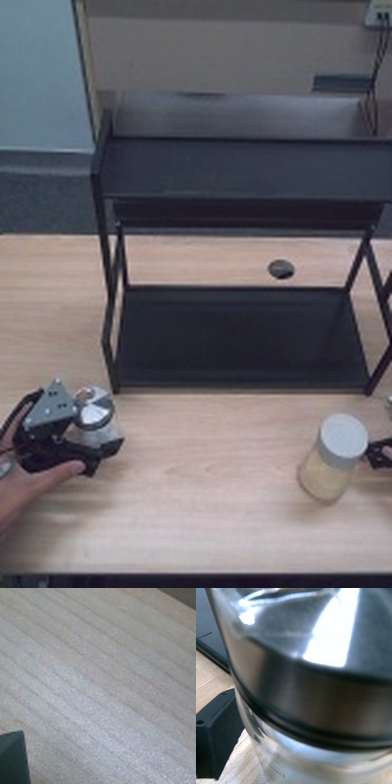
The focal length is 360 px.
(1) How far away from the viewer does point <87, 758> sit (cm)? Reply in plain English.
Solution: 12.3 centimetres, roughly.
(2) Next, the distance between point <46, 621> and point <113, 588>. I need it in cm. Reply in plain English.
Solution: Looks like 3.3 centimetres.
(3) which is deeper point <113, 588> or point <150, 750>
Reply in plain English.
Solution: Point <113, 588> is further.
(4) What depth would a depth sensor at the camera report for point <23, 712> (cm)? Reply in plain English.
Solution: Maybe 13.8 centimetres.
(5) How much is the distance from point <111, 655> to point <87, 758> (cm)? Reply in plain English.
Solution: It's about 4.4 centimetres.
(6) How far would I have to move to get from point <150, 750> to point <94, 737> in a straight line (cm)? Reply in plain English.
Solution: I get 2.1 centimetres.
(7) what is distance of point <111, 655> to the camera
I need it in cm. Reply in plain English.
Solution: About 14.5 centimetres.
